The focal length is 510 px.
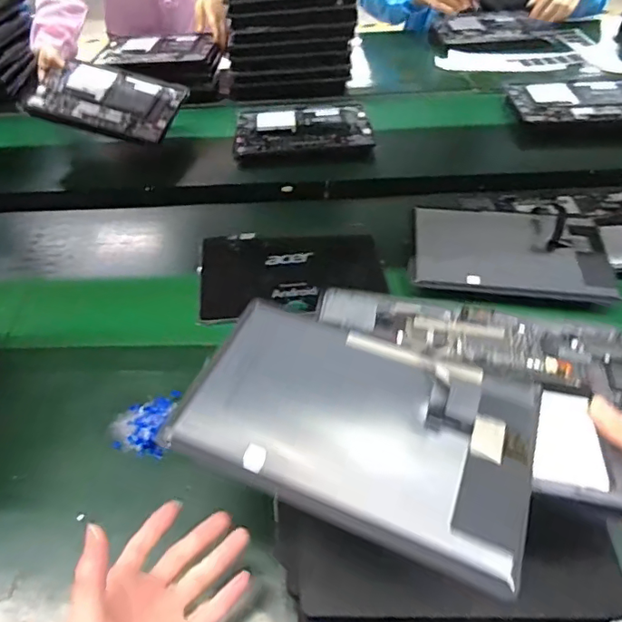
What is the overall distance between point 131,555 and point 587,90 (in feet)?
3.604

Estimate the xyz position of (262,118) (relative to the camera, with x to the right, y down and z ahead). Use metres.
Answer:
(-0.097, -0.378, 0.982)

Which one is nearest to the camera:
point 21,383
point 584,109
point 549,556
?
point 549,556

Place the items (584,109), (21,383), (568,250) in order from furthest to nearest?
(584,109) > (568,250) > (21,383)

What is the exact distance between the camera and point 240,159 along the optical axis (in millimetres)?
914

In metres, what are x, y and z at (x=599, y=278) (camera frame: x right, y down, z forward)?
(0.359, -0.042, 0.681)

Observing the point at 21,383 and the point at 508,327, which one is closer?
the point at 508,327

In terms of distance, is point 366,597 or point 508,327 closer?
point 366,597

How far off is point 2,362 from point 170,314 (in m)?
0.271

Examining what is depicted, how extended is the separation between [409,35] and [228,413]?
49.37 inches

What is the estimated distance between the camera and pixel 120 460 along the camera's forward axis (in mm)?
547

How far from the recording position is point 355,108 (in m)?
1.017

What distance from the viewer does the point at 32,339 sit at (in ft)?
2.215

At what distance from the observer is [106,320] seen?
2.512 ft

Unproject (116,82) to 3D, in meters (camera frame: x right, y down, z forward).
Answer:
(-0.373, -0.438, 0.930)

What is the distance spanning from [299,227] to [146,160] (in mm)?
427

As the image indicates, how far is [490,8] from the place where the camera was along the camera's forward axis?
1.288 m

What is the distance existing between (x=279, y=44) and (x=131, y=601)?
100.9 centimetres

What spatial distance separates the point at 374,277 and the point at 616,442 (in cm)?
36.3

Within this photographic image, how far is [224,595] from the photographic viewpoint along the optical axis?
0.360 metres

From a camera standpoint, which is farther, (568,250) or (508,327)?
(568,250)

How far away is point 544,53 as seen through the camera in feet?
3.863

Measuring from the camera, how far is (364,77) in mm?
1482
